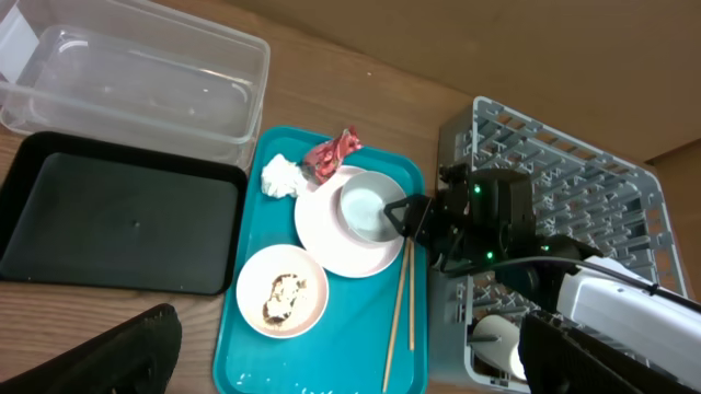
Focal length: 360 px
Q: distance between the pale plate near <354, 257> and the grey dish rack near <597, 195>? Reply in plain English. Straight line: 61.3 centimeters.
the white bowl near <278, 261> how wide
Reply in plain English. Somewhere near 12.2 centimeters.
